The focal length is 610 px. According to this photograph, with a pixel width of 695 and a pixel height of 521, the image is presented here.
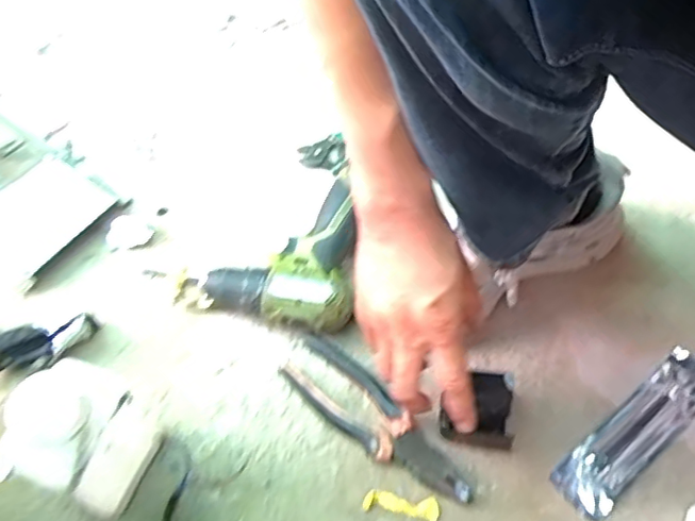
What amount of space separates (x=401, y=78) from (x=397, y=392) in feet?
0.765

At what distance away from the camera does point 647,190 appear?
0.643 metres

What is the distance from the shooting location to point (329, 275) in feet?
1.868

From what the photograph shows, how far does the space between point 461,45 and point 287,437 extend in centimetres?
38.1

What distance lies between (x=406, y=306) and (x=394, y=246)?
45mm

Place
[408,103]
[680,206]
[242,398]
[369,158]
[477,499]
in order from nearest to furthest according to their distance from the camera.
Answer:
[408,103] < [369,158] < [477,499] < [242,398] < [680,206]

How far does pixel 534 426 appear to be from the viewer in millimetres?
536

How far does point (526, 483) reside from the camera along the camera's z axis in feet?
1.666

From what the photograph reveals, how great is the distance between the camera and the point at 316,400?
0.542m

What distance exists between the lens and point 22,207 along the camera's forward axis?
0.726 metres

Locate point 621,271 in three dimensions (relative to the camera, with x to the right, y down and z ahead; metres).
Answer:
(0.270, 0.011, 0.605)

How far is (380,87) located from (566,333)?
31.8cm

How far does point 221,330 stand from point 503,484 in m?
0.291

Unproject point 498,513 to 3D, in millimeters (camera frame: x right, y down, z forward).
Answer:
(121, 203, 492)

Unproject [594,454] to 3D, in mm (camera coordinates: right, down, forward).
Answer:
(199, 156, 495)

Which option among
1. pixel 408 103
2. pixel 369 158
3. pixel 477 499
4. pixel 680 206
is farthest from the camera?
pixel 680 206

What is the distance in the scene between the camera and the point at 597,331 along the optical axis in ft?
1.914

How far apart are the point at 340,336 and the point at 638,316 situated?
286mm

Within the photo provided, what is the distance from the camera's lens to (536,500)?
0.500 m

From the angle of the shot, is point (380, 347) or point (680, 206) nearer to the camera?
point (380, 347)

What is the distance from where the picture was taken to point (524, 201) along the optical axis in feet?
1.471

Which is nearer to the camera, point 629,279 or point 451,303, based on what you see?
point 451,303

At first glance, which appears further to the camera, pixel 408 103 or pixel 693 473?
pixel 693 473
